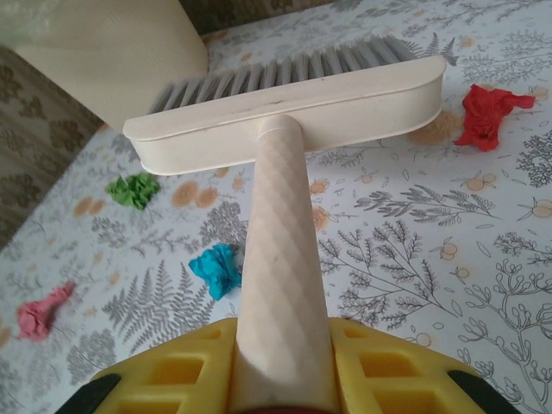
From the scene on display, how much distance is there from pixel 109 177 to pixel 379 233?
452 millimetres

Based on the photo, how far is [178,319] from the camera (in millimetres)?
323

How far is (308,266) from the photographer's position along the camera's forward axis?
3.57 inches

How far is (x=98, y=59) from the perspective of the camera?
46.4cm

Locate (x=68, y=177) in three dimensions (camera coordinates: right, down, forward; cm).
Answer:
(-38.7, -5.4, 61.4)

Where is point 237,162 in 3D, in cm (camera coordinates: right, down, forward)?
(-2.0, -2.2, 16.6)

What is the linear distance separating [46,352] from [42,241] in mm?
214

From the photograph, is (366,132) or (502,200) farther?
(502,200)

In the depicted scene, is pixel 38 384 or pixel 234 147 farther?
pixel 38 384

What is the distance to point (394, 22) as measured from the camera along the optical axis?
43.3 centimetres

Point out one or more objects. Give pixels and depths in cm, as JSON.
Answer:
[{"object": "table", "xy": [414, 259], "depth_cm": 25.6}, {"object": "cream brush handle", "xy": [278, 259], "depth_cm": 9.0}]

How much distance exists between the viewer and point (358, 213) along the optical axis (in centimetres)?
30.0

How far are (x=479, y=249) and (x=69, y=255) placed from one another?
1.626 ft

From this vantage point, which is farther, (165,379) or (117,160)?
(117,160)

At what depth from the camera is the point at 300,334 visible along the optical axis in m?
0.075

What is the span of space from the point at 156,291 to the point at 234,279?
0.333ft

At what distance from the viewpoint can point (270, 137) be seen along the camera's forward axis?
0.140 metres

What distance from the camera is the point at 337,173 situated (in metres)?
0.335
